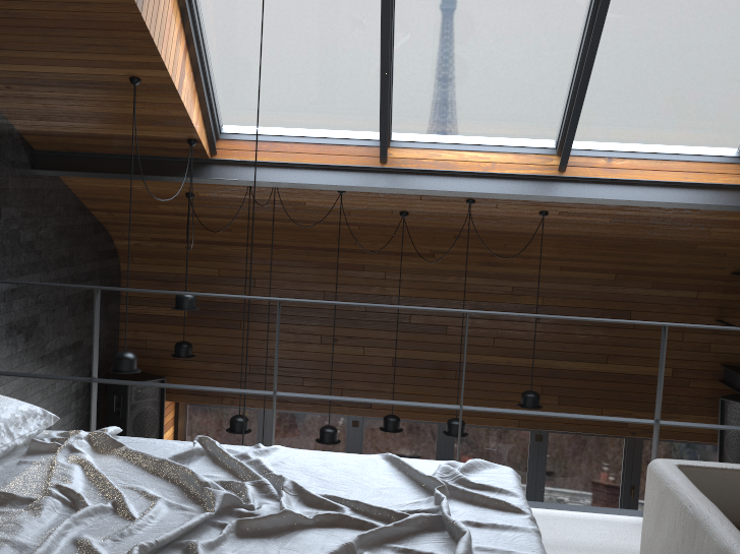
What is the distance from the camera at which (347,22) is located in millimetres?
5983

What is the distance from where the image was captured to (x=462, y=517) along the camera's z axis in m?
2.33

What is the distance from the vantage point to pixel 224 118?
6.79 metres

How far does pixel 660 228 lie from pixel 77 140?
4.70 metres

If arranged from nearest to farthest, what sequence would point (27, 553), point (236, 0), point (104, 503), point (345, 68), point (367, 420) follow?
point (27, 553) < point (104, 503) < point (236, 0) < point (345, 68) < point (367, 420)

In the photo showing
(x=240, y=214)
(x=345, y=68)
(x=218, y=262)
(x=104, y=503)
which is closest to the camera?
(x=104, y=503)

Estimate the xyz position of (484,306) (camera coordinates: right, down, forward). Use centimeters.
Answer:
(112, 29, 898)

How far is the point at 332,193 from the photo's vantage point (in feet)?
24.0

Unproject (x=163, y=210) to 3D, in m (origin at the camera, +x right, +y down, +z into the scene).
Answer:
(-1.85, -0.59, 7.99)

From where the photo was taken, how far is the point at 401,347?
905 cm

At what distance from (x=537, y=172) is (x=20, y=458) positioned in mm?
4889

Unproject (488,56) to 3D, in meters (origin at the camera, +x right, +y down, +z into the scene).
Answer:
(0.80, -1.49, 6.14)

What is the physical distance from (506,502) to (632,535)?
1922 mm

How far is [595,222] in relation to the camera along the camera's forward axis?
24.7 ft

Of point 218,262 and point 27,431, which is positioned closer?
point 27,431

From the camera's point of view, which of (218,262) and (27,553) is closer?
(27,553)

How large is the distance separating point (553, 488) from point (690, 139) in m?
4.36

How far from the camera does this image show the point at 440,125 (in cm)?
670

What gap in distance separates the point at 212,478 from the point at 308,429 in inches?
285

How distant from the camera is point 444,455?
9.59 meters

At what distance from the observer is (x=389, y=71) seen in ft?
20.2

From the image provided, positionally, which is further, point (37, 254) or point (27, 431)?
point (37, 254)

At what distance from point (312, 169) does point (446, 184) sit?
1.00 meters
